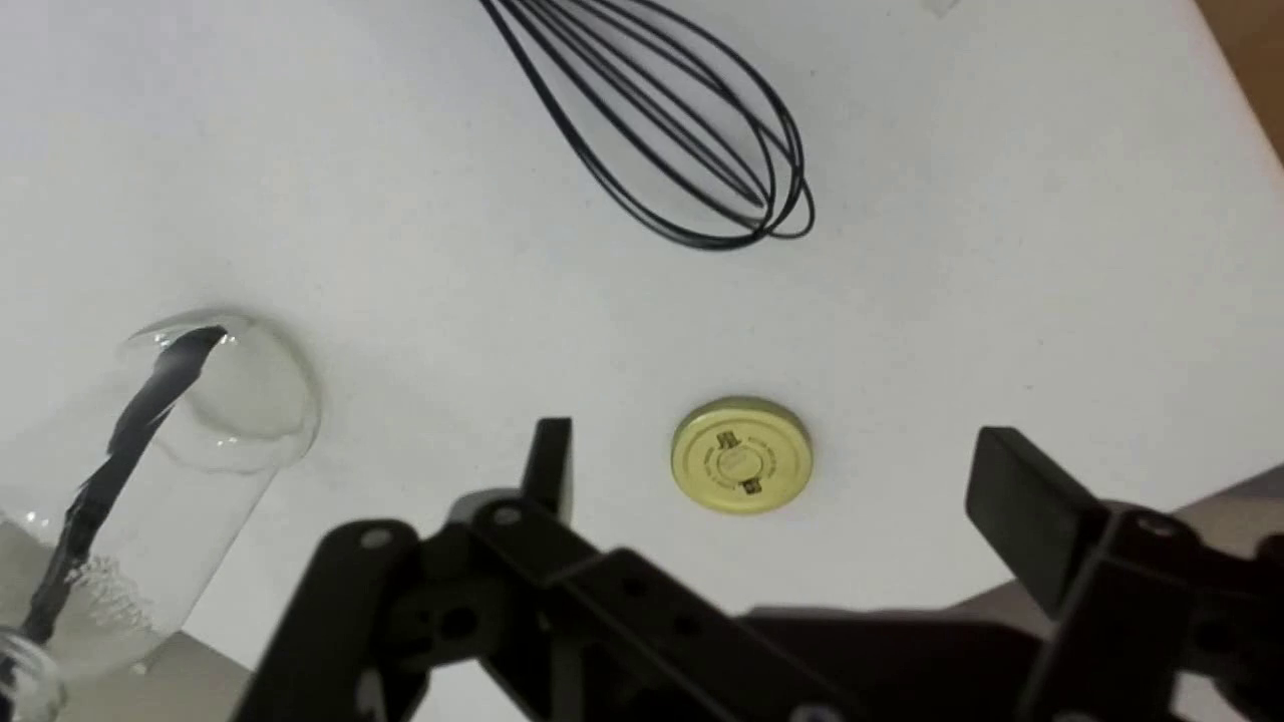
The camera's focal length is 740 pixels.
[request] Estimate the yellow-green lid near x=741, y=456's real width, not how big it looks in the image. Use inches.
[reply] 2.7 inches
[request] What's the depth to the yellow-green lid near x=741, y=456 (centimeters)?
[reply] 35.5 centimeters
